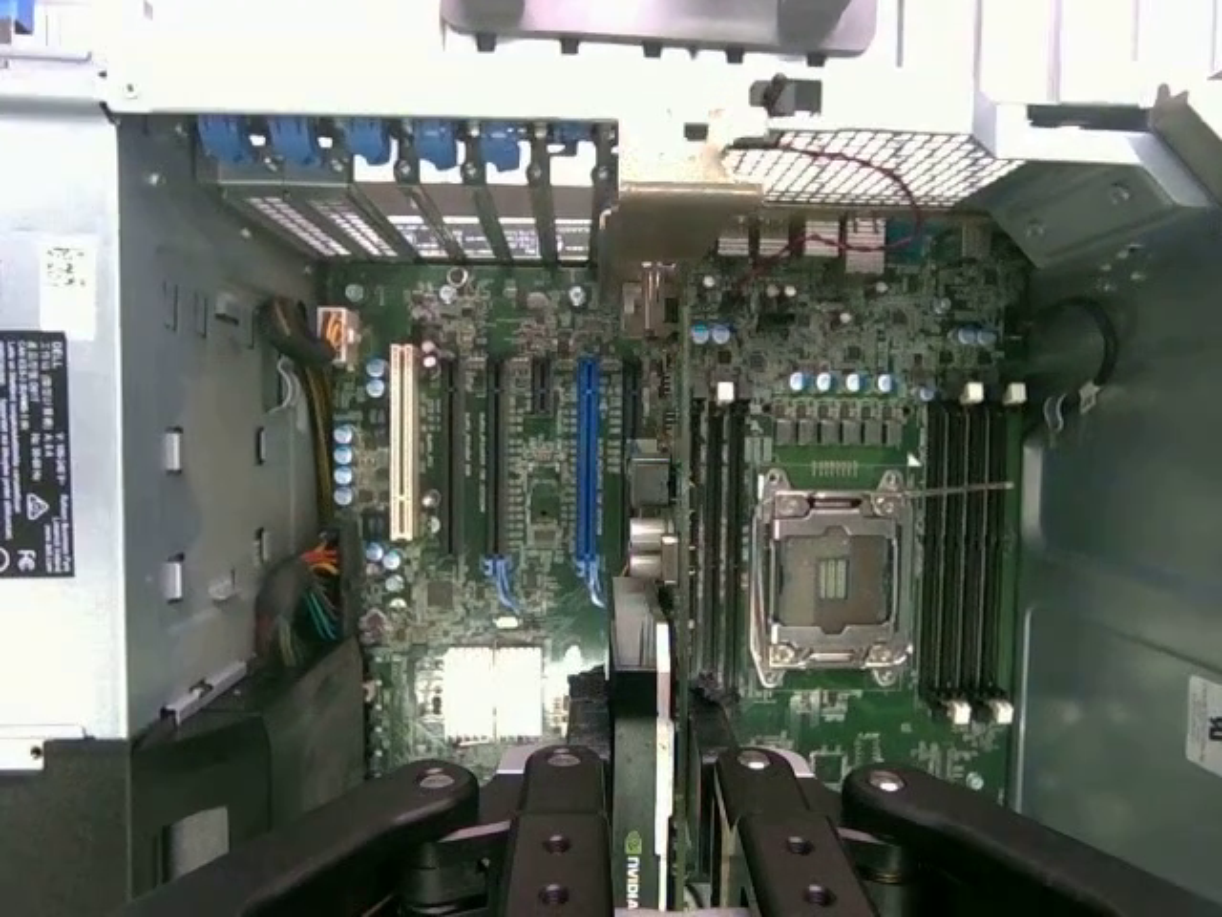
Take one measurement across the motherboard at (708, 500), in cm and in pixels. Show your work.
Real size ≈ 31.6 cm
Endpoints: (335, 489), (1016, 510)
Size in pixels = √((1016 - 335)² + (510 - 489)²) = 681 px
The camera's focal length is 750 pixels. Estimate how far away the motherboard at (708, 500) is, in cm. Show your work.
Distance from the camera = focal length · real size / size in pixels = 750 · 31.6 / 681 = 34.8 cm
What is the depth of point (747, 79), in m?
0.19
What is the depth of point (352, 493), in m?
0.34
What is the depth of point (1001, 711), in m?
0.34
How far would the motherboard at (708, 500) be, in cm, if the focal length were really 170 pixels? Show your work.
Distance from the camera = focal length · real size / size in pixels = 170 · 31.6 / 681 = 7.9 cm
